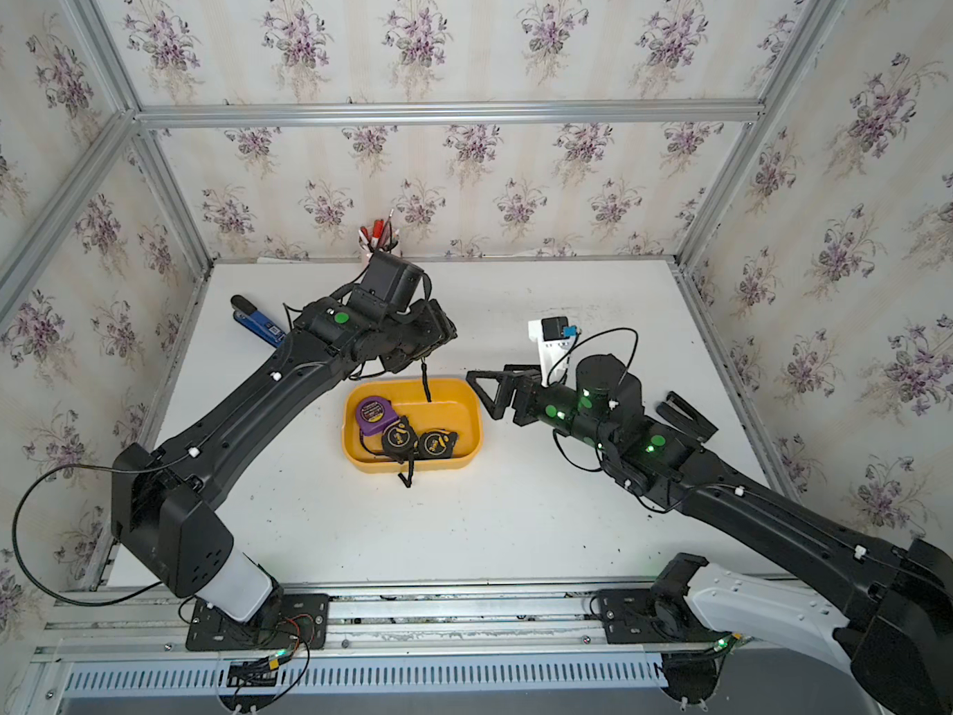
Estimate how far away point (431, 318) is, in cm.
69.0
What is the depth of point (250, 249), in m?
1.237
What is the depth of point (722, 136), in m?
1.025
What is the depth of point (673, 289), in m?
1.193
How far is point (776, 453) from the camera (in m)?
0.973
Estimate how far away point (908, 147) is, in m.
0.722
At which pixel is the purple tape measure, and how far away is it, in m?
(372, 412), 0.934 m
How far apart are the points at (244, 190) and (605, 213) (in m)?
0.829
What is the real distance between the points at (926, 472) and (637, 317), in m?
0.533
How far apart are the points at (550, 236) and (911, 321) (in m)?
0.678
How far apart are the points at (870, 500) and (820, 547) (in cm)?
47.5
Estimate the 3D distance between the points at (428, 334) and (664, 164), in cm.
73.3
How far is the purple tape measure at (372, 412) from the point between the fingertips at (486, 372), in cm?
28.2
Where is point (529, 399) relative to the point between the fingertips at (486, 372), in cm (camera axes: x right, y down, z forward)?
4.4, 2.4, -9.6
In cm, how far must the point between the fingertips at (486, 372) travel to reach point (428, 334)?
12.1
